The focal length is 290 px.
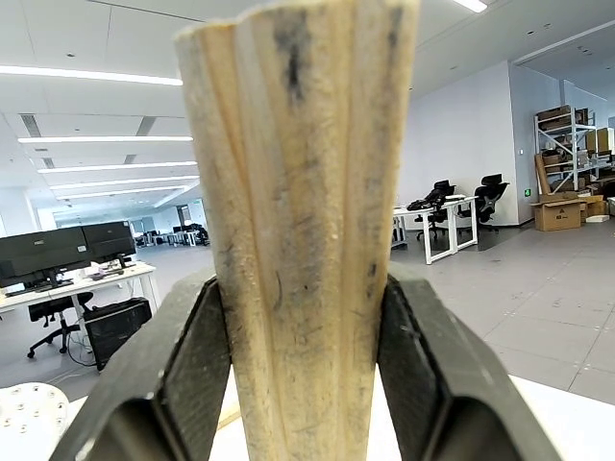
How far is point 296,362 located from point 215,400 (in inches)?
0.85

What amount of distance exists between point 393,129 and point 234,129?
0.033 metres

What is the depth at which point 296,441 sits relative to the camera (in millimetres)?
90

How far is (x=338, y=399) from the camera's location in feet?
0.277

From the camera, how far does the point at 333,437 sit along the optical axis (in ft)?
0.294

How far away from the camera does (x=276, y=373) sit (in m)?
0.082

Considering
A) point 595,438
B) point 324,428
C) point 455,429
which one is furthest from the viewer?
point 595,438

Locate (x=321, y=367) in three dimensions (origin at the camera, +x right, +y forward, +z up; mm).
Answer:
(5, 79, -32)

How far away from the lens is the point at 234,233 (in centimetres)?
6.8

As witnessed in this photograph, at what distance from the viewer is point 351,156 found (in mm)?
62

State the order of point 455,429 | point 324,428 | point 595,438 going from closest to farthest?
point 455,429 < point 324,428 < point 595,438

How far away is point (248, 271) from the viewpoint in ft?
0.233

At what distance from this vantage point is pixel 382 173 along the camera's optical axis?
6.3 cm

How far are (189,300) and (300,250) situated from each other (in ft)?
0.094

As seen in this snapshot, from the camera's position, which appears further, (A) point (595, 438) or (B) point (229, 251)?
(A) point (595, 438)

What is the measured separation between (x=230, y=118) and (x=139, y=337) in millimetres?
49

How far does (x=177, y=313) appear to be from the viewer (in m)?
0.065

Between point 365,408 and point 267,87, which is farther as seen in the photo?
point 365,408

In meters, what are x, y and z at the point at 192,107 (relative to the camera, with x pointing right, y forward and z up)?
(-0.023, 0.062, 0.030)

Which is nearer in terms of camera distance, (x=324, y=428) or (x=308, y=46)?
(x=308, y=46)

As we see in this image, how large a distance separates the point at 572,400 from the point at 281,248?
0.477 meters

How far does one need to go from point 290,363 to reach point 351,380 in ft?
0.061

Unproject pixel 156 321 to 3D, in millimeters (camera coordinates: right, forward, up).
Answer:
(-32, 64, -16)
